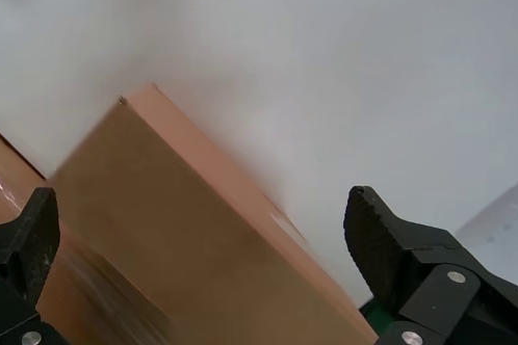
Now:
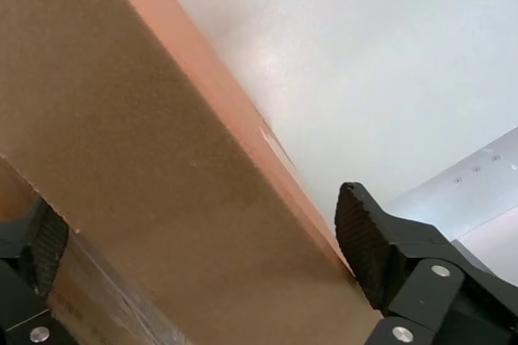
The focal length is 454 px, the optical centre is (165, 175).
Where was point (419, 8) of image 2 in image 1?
[394, 100]
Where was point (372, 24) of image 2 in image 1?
[356, 117]
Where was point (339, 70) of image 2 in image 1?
[335, 157]
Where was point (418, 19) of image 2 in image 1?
[395, 108]
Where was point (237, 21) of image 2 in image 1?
[241, 128]
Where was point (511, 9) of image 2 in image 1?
[474, 91]
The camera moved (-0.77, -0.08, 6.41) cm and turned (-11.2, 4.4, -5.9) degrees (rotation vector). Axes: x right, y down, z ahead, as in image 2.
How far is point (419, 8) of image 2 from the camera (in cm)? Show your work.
Match in image 1: (394, 100)
Lens distortion: small
With the camera's turn undone = (394, 100) rotated by (11.2, -4.4, 5.9) degrees = (372, 32)
Disparity in x = 372 − 419 = -47 px
Pixels from centre = 372 − 165 = 207 px
Depth = (focal length × move right − pixels from centre × move ahead) ÷ disparity = (454 × (-0.77) − 207 × 6.41) ÷ (-47) = (-349.58 − 1326.87) ÷ (-47) = -1676.45 ÷ (-47) = 35.7 cm
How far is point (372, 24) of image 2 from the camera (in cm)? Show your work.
Match in image 1: (356, 117)
Lens distortion: small
With the camera's turn undone = (356, 117) rotated by (11.2, -4.4, 5.9) degrees = (332, 45)
Disparity in x = 332 − 372 = -40 px
Pixels from centre = 332 − 165 = 167 px
Depth = (focal length × move right − pixels from centre × move ahead) ÷ disparity = (454 × (-0.77) − 167 × 6.41) ÷ (-40) = (-349.58 − 1070.47) ÷ (-40) = -1420.05 ÷ (-40) = 35.5 cm
